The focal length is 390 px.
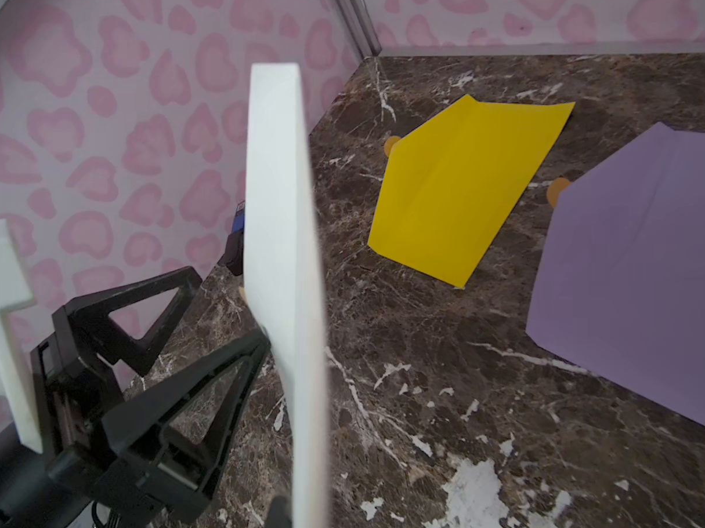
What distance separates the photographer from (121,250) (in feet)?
1.818

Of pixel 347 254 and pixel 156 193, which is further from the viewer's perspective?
pixel 156 193

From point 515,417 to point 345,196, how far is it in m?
0.332

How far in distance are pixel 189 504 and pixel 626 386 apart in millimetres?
315

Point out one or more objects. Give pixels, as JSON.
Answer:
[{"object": "envelope", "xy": [279, 248]}]

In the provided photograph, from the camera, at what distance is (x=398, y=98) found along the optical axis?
0.611 metres

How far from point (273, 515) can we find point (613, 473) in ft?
1.025

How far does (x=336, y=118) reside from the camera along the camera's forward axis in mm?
657

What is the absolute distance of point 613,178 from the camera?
0.387m

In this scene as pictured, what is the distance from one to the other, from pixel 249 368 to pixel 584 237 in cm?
32.1

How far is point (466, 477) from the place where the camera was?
32.6 cm

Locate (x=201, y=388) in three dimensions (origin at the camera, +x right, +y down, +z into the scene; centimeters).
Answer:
(-6.8, 5.2, 16.3)

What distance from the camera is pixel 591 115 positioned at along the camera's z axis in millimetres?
454

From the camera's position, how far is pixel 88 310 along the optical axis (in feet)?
0.678

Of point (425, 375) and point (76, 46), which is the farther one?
point (76, 46)

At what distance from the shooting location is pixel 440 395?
0.368 meters

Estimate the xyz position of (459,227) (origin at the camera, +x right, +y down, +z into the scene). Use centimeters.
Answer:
(11.1, -3.5, 45.0)

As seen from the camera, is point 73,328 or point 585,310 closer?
point 73,328
